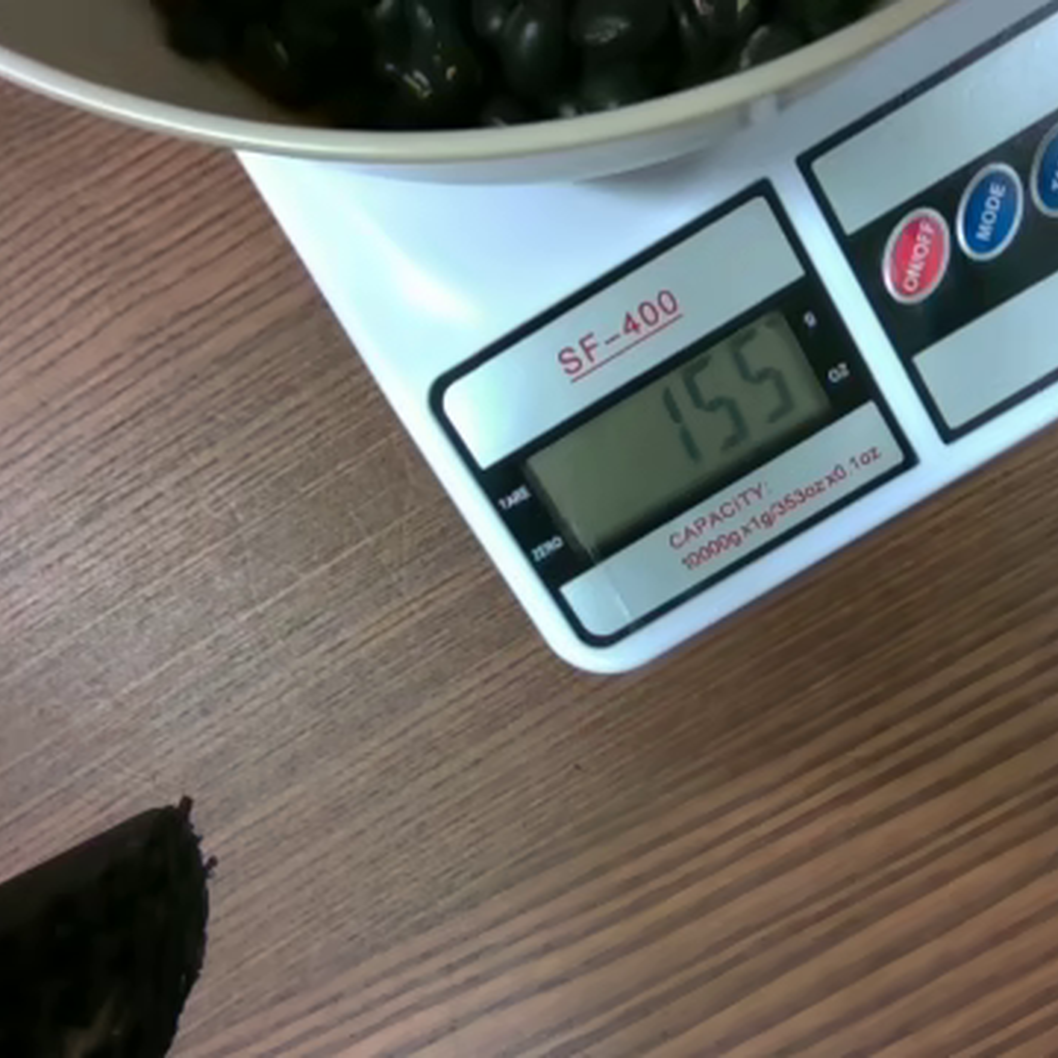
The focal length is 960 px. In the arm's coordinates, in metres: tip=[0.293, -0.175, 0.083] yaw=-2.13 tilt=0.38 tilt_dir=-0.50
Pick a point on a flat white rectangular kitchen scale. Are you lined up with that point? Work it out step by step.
Flat white rectangular kitchen scale: at (433, 280)
Going straight down, the gripper lands at: (675, 665)
Offset right in the picture ≈ -0.040 m
Offset up in the picture ≈ 0.070 m
Picture right, in the arm's axes = (cos(yaw), sin(yaw)) = (cos(-2.13), sin(-2.13)) = (-0.531, -0.848)
Picture up, in the arm's axes = (-sin(yaw), cos(yaw)) = (0.848, -0.531)
Move = offset right × picture right + offset up × picture up = -0.040 × (-0.531, -0.848) + 0.070 × (0.848, -0.531) = (0.081, -0.003) m
Goal = tip + move = (0.293, -0.175) + (0.081, -0.003) = (0.374, -0.178) m
Length of the move = √(0.081² + (-0.003)²) = 0.081 m
Lined up (within 0.02 m)? 0.081 ≥ 0.02, so no
